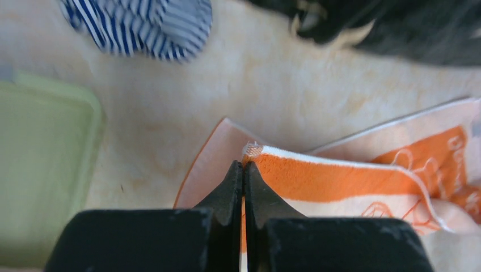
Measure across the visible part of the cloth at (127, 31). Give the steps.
Physical size ≈ 15.1 cm
Opposite edges: (77, 31), (209, 31)
Size in pixels = 209 − 77 = 132 px
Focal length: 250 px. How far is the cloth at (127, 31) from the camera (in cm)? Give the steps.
Distance from the camera = focal length × physical size ÷ size in pixels = 250 × 15.1 ÷ 132 = 28.6 cm
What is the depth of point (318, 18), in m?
0.323
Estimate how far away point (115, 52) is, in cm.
28.8
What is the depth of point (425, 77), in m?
0.463
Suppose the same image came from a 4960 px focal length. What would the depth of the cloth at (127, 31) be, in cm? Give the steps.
Distance from the camera = focal length × physical size ÷ size in pixels = 4960 × 15.1 ÷ 132 = 567.4 cm
